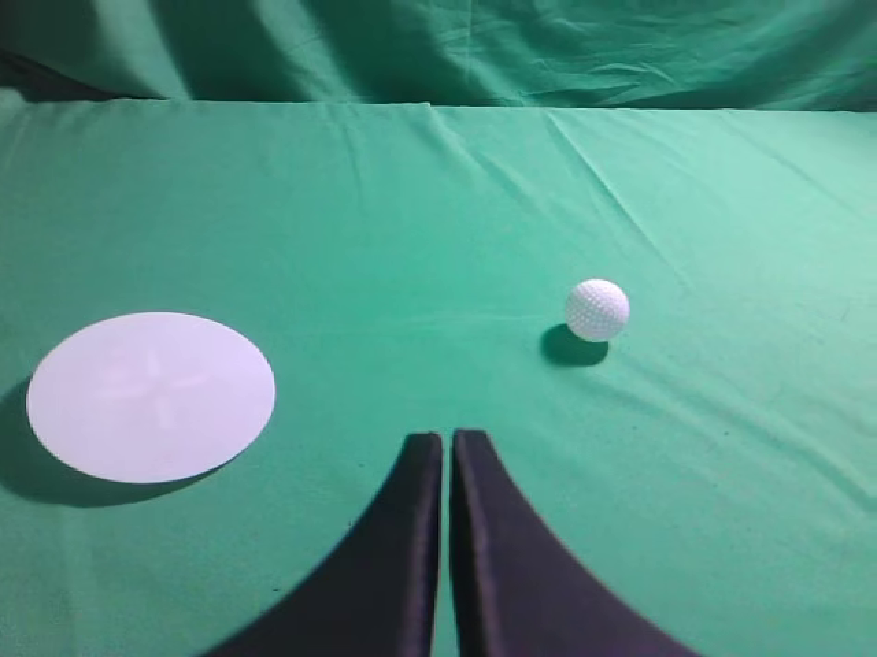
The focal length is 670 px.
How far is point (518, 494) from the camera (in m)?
0.09
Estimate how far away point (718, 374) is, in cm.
42.6
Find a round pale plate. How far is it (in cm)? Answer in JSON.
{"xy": [147, 397], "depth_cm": 35.1}
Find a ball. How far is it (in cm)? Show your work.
Position in the image: (598, 307)
Edge pixels: (566, 310), (628, 310)
Size in the image = 628 − 566 = 62 px
Physical size ≈ 3.7 cm
Distance from the camera = focal length × physical size ÷ size in the image = 670 × 3.7 ÷ 62 = 40.0 cm
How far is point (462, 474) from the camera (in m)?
0.10
